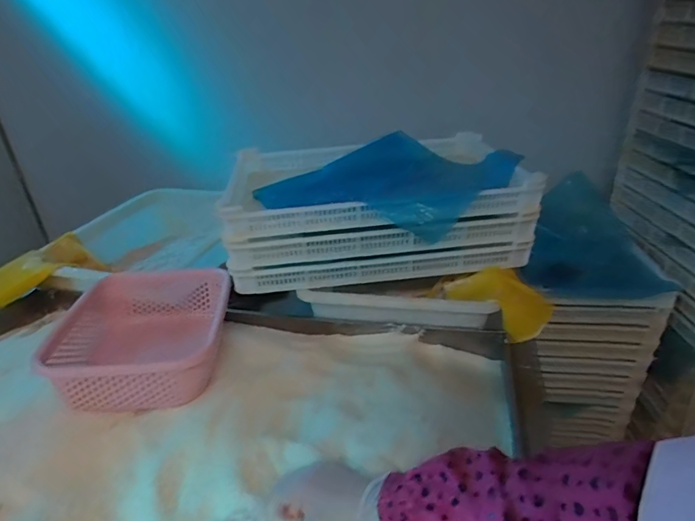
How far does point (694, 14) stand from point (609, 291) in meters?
0.670

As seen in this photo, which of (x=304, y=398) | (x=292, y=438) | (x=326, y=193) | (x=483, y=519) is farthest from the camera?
(x=326, y=193)

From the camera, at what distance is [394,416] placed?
0.661 m

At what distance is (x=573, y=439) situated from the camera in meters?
1.362

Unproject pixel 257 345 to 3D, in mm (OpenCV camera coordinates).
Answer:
(-166, 157, 840)

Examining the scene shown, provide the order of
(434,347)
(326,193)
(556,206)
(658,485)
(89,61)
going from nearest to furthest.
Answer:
1. (658,485)
2. (434,347)
3. (326,193)
4. (556,206)
5. (89,61)

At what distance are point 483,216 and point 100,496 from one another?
2.360ft

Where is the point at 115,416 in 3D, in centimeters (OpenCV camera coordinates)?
(-34.4, 23.1, 67.1)

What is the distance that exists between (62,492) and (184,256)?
0.699m

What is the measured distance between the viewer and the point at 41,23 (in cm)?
197.6

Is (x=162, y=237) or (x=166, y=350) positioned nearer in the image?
(x=166, y=350)

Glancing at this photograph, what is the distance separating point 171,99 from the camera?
2.044 metres

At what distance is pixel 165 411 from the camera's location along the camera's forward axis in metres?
0.681

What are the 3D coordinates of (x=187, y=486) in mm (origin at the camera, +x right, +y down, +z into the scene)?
(-209, 295, 592)

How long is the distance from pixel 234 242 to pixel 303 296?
166 millimetres

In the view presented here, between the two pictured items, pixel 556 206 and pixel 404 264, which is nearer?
pixel 404 264

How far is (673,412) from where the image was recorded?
4.309 feet

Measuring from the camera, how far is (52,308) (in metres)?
1.083

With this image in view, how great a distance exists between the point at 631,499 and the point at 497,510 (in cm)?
10.2

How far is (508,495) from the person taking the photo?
0.377m

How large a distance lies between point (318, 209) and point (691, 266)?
3.335 ft

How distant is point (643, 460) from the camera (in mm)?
324

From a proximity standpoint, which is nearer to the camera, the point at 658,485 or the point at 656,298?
the point at 658,485
